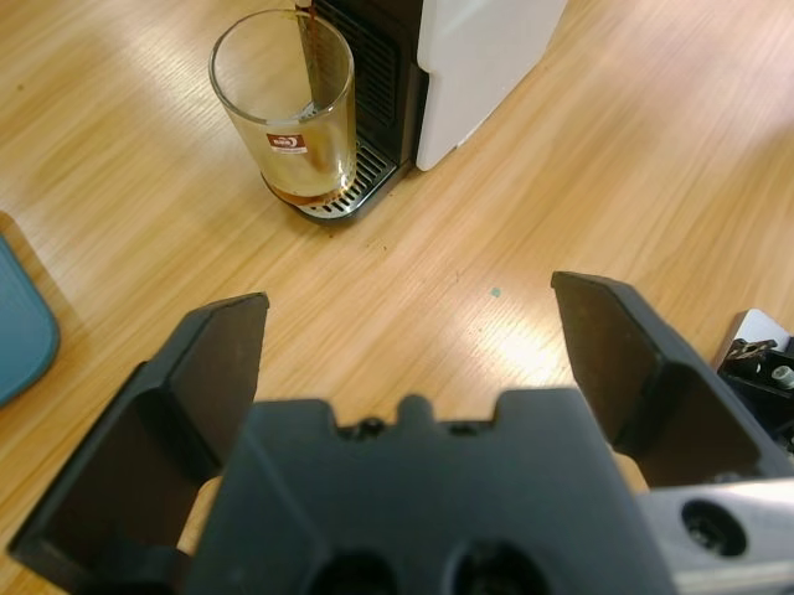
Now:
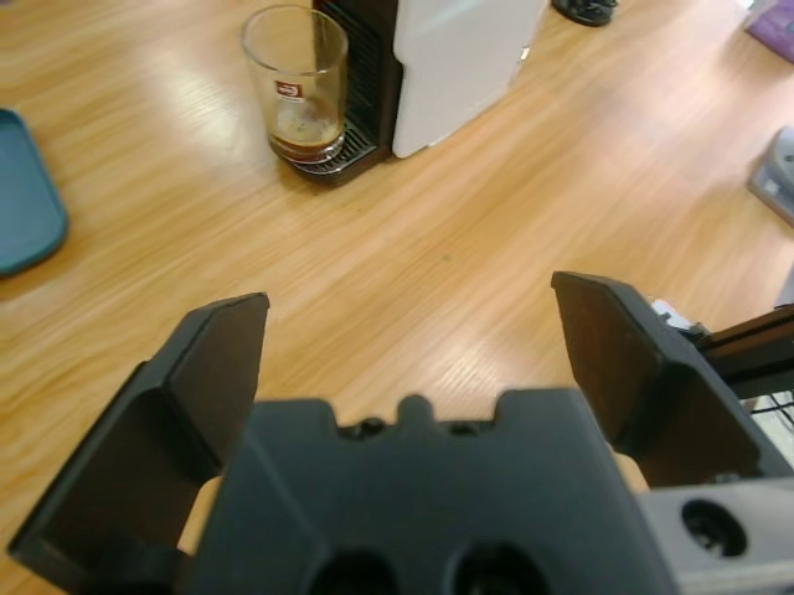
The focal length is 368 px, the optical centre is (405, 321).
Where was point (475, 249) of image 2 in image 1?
[530, 275]
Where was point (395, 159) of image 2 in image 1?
[418, 172]
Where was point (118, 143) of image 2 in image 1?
[92, 209]
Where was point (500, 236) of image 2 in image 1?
[557, 252]
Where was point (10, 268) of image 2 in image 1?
[9, 395]
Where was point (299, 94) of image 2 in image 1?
[300, 144]
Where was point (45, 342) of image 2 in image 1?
hidden
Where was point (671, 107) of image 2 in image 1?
[742, 39]
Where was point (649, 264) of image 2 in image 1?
[738, 259]
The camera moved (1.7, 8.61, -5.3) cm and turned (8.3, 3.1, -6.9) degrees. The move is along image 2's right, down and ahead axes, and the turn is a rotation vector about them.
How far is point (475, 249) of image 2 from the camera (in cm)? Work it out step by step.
Same point in image 1: (530, 275)
Lens distortion: small
Without the rotation = (530, 275) rotated by (-8.3, -3.1, 6.9) degrees = (509, 343)
Shift in y = 343 - 249 = 94 px
Pixels from centre = 343 - 321 = 22 px
Depth = (focal length × move down - pixels from centre × move ahead) / shift = (368 × 8.61 - 22 × (-5.3)) / 94 = (3168.48 - (-116.6)) / 94 = 3285.08 / 94 = 34.9 cm
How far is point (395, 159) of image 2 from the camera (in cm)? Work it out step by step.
Same point in image 1: (418, 172)
Lens distortion: small
Without the rotation = (418, 172) rotated by (-8.3, -3.1, 6.9) degrees = (412, 232)
Shift in y = 232 - 159 = 73 px
Pixels from centre = 232 - 321 = -89 px
Depth = (focal length × move down - pixels from centre × move ahead) / shift = (368 × 8.61 - (-89) × (-5.3)) / 73 = (3168.48 - 471.7) / 73 = 2696.78 / 73 = 36.9 cm
